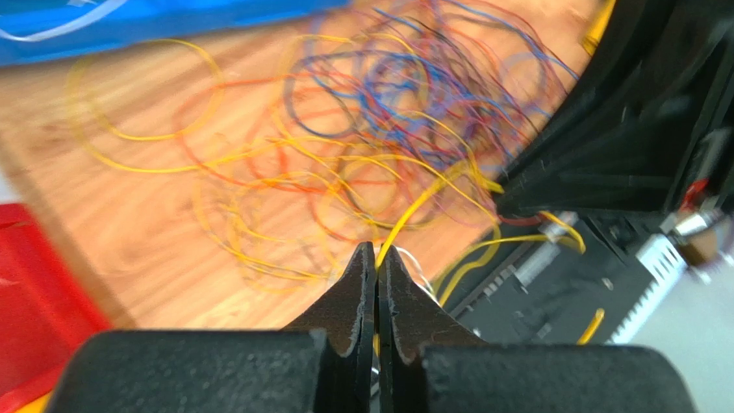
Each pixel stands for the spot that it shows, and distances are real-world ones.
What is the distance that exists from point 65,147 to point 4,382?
0.548ft

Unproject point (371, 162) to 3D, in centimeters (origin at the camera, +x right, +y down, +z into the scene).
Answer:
(0.4, -4.0, 38.4)

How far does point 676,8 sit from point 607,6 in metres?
0.424

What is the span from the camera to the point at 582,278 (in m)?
0.405

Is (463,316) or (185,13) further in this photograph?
(463,316)

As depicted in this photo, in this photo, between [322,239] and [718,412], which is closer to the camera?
[322,239]

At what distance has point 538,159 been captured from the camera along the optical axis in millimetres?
208

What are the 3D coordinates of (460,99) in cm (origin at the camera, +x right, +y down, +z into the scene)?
(9.4, -10.8, 41.9)

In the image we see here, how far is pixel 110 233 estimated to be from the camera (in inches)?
12.61

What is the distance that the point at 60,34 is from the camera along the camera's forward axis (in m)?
0.297

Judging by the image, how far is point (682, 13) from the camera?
0.491 ft

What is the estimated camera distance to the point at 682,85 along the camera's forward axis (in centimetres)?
15.3

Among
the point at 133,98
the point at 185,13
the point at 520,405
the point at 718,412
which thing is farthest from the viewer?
the point at 718,412

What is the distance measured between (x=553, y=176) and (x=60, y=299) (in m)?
0.298

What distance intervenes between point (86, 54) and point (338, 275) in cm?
27.4

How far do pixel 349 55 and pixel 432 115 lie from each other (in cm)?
9.9

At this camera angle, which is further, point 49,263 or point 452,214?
point 452,214

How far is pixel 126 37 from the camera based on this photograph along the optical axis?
0.324 metres

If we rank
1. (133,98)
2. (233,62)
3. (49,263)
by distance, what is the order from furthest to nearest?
(233,62) → (133,98) → (49,263)

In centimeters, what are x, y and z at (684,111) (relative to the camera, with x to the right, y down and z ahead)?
(12.7, -3.8, 16.3)

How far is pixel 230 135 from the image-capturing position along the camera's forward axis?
0.360 m

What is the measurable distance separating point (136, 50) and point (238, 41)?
3.31 inches

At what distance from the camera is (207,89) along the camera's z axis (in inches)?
14.35
